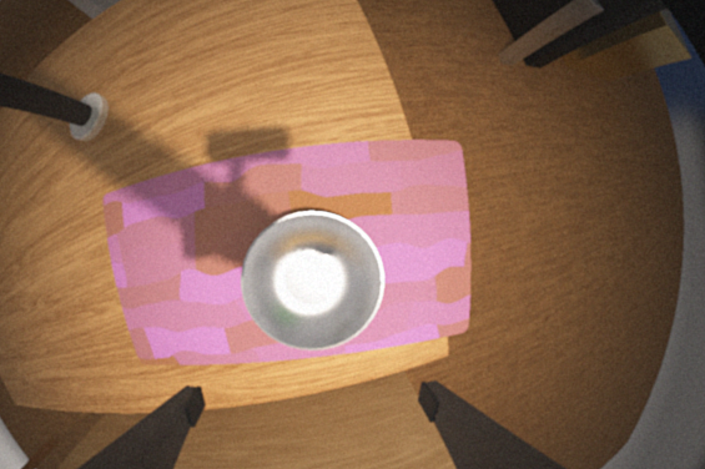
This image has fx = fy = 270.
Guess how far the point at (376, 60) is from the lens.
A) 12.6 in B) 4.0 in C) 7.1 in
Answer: A)
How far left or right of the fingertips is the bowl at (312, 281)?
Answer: Right: 0.2 in
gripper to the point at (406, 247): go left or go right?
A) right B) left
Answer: A)
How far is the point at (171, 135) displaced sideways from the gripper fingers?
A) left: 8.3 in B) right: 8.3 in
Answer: A)
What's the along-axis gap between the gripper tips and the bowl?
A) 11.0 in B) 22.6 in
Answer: A)
